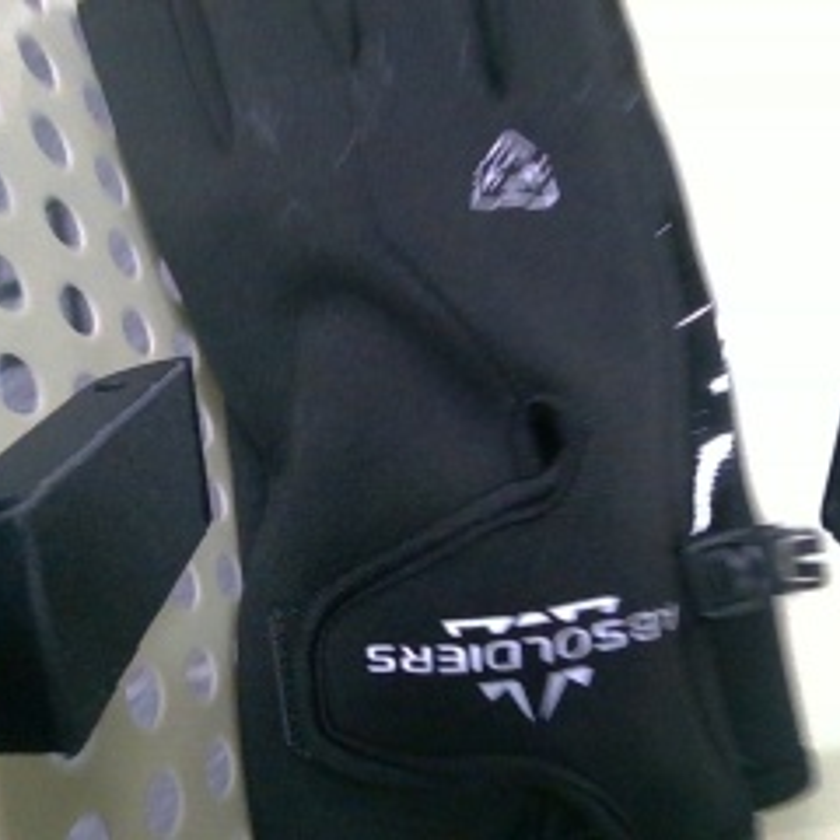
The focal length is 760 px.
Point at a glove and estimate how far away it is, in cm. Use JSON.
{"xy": [400, 166], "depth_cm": 12.9}
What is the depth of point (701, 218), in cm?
15.5
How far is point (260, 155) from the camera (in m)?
0.13
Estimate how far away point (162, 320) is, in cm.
14.3
